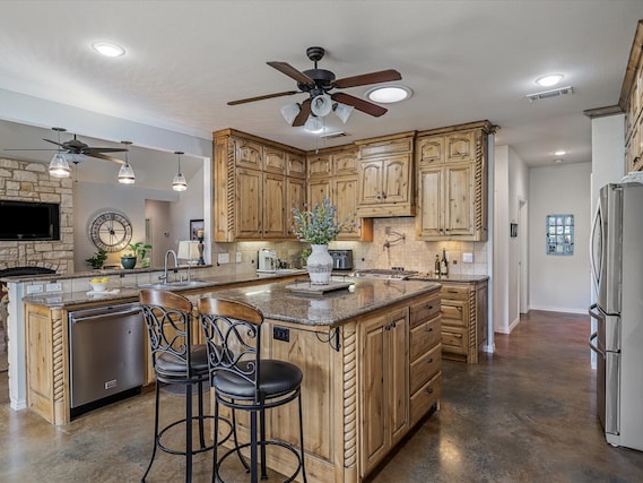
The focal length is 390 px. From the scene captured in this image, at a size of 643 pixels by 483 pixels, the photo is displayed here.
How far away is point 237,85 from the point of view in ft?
10.7

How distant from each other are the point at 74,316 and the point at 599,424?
394 cm

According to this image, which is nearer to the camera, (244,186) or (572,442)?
(572,442)

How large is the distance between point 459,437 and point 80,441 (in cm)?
257

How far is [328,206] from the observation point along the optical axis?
2617 mm

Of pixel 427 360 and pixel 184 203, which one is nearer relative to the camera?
pixel 427 360

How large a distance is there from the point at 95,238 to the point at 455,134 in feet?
23.8

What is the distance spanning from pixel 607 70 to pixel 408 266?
3.00 m

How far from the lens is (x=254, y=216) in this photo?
5.00 metres

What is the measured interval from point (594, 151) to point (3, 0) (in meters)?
4.93

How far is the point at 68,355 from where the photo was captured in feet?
9.48

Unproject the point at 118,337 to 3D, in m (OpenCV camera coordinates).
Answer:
(-1.67, 0.79, 3.19)

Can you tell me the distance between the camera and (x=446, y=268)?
503 cm

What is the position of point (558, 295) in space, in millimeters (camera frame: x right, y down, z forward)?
(4273, 978, 7216)

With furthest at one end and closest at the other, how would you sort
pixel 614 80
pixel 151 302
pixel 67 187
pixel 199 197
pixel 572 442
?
pixel 199 197
pixel 67 187
pixel 614 80
pixel 572 442
pixel 151 302

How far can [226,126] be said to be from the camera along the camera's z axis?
4487 millimetres

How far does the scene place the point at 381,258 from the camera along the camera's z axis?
5.58 m

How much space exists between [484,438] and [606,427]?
79 centimetres

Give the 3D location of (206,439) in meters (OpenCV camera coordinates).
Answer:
(-0.78, 1.34, 2.64)

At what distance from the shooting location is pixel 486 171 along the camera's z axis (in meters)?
4.70

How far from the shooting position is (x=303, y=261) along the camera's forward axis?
250 inches

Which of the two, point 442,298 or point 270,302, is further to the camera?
point 442,298

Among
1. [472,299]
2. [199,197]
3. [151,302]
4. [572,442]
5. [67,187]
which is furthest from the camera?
[199,197]
